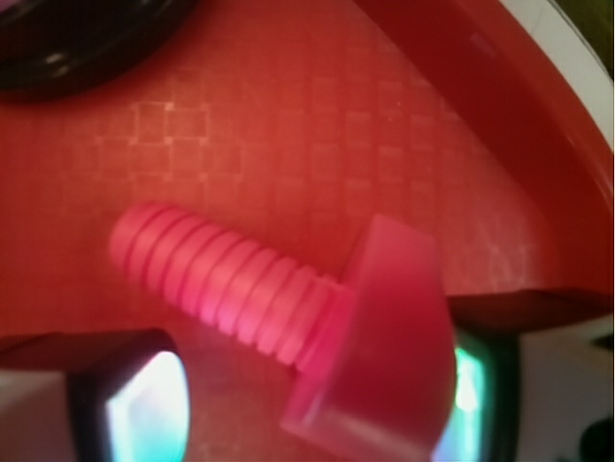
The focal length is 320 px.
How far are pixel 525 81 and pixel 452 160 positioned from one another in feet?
0.07

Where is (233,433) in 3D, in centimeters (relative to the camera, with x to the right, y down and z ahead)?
(-1.4, 4.8, 7.5)

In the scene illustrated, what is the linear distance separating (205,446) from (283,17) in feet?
0.35

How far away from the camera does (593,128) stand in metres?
0.06

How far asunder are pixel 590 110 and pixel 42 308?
0.519 ft

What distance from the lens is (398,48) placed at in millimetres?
77

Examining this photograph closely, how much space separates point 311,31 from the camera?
2.97 inches

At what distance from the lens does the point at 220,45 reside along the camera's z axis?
74mm

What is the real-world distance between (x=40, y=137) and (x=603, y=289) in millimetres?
144

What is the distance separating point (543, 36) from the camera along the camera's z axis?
0.08m

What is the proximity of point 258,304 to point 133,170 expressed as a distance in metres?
0.04

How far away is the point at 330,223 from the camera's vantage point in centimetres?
7.6

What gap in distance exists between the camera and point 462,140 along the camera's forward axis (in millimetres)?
79

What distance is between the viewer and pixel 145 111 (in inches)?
2.86

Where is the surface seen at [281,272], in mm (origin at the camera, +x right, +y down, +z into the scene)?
(-2, 7, 63)

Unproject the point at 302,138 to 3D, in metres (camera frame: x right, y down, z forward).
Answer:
(0.002, -0.023, 0.076)

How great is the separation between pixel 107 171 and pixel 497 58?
3.55 inches

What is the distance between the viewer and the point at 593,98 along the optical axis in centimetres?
8.4
